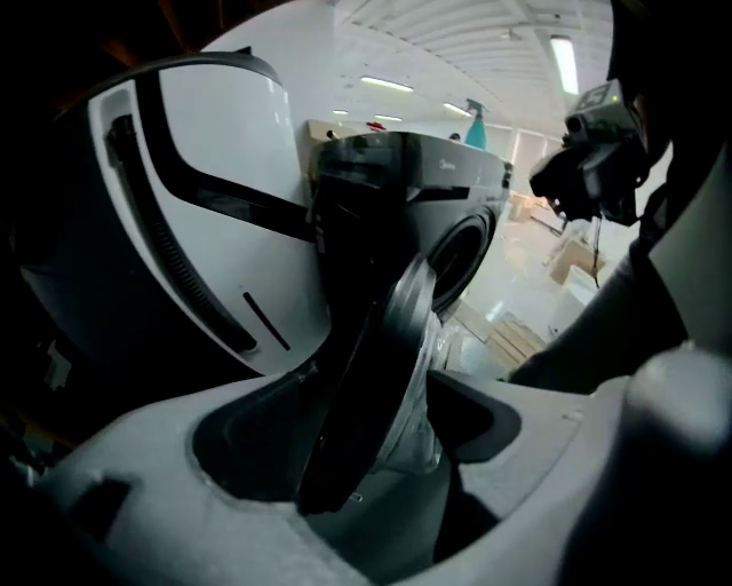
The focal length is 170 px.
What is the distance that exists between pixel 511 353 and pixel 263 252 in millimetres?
1365

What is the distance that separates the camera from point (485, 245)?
2.079 ft

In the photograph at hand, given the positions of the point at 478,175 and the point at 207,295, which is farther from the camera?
the point at 478,175

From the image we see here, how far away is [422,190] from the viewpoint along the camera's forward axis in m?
0.291

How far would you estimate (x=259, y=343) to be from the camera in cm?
38.3

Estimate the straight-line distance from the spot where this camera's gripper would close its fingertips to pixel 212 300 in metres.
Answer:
0.330

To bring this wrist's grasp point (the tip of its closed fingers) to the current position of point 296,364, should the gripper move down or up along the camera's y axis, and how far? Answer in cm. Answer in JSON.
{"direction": "down", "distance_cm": 19.9}

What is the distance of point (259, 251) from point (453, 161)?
424 millimetres

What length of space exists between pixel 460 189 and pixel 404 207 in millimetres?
163

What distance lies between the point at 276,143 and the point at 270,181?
80 millimetres

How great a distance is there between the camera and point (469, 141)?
432mm

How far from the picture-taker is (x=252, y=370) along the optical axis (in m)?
0.395

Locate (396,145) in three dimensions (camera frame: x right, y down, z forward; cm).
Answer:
(5.1, -24.0, 24.1)

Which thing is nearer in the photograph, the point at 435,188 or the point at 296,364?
the point at 435,188

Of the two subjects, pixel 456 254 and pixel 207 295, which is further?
pixel 456 254

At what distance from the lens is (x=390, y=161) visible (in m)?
0.266

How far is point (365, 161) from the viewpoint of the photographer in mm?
312

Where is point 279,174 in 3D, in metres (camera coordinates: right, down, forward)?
(-0.169, -0.224, 0.282)

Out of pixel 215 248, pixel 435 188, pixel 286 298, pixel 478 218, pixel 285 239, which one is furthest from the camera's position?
pixel 478 218

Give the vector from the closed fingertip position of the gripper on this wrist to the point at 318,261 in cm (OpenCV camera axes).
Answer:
(-14.1, -12.9, 36.5)

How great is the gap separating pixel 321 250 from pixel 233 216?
257mm

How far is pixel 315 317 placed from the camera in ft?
1.714

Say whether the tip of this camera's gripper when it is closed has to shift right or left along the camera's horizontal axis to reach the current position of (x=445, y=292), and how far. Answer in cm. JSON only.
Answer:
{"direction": "right", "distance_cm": 34.4}

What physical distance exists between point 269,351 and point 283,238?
30.4 cm

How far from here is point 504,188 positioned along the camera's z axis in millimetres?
441

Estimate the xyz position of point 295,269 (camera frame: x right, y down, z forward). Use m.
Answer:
(-0.168, -0.045, 0.397)

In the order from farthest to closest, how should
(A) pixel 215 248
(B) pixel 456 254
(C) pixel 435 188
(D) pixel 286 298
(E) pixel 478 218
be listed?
1. (B) pixel 456 254
2. (E) pixel 478 218
3. (D) pixel 286 298
4. (C) pixel 435 188
5. (A) pixel 215 248
